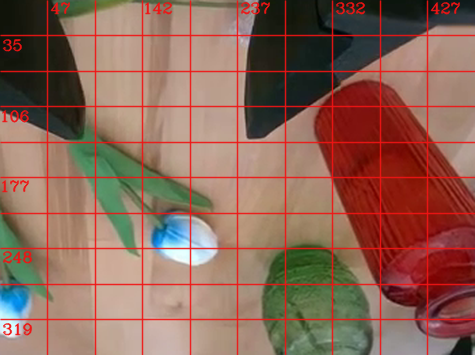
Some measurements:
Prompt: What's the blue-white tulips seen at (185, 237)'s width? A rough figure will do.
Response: 46mm

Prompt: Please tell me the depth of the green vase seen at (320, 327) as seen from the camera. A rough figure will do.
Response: 277mm

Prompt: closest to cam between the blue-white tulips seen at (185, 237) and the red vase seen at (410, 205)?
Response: the red vase

